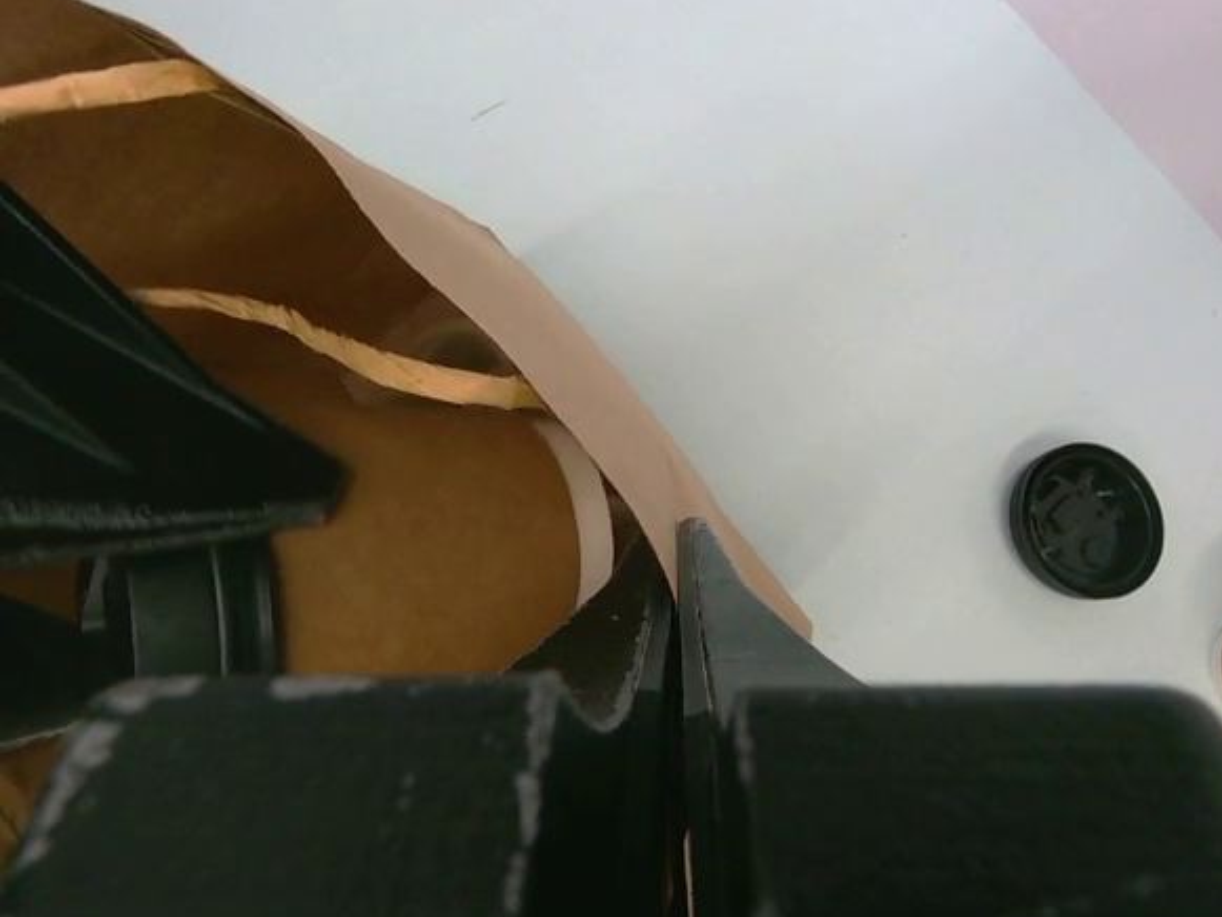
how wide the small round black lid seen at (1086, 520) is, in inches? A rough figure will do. about 4 inches
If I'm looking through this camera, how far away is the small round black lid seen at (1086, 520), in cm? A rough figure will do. about 49 centimetres
